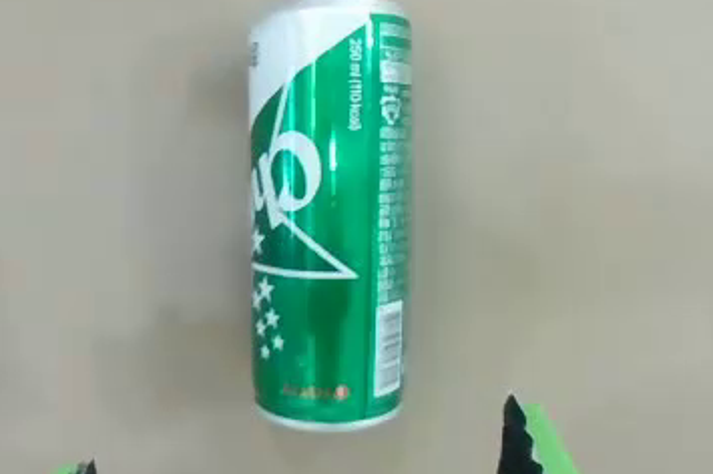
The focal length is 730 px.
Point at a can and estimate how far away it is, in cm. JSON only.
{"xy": [334, 53], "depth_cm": 20.5}
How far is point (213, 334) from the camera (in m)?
0.270
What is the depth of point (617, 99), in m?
0.256
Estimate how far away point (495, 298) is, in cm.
26.9
